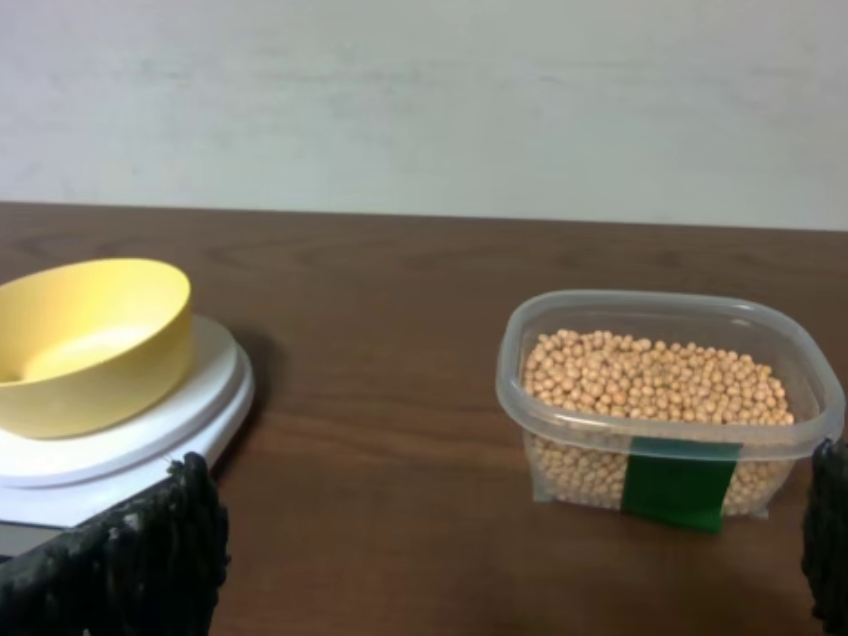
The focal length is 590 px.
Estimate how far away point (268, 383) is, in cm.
39.8
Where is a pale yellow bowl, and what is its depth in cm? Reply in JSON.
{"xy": [60, 353], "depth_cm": 33.5}
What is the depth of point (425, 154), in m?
0.59
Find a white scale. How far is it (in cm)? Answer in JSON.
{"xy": [20, 488], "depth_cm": 28.3}
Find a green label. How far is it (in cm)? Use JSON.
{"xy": [675, 485], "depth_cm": 27.0}
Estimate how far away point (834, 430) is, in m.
0.25
